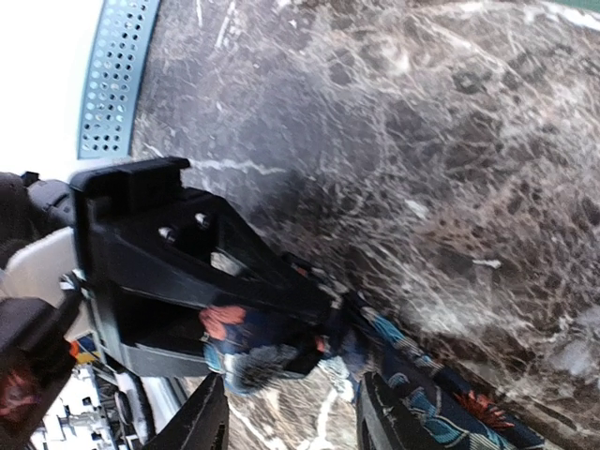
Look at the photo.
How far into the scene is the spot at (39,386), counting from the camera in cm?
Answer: 7.4
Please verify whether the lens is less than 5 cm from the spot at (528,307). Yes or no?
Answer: no
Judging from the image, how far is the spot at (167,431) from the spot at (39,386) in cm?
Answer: 5.5
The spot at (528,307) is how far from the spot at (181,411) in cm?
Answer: 9.7
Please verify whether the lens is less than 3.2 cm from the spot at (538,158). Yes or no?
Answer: no
